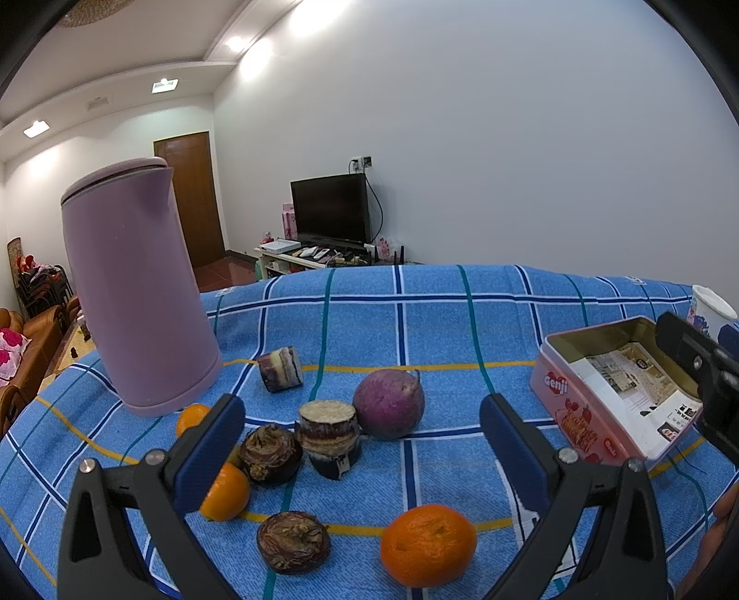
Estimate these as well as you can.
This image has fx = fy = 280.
Of the point at (465, 340) and the point at (300, 267), the one sitting further away is the point at (300, 267).
The distance from the point at (285, 312) to the point at (488, 174) is 1.264 m.
Looking through the camera, the point at (370, 536) is about 0.124 m away.
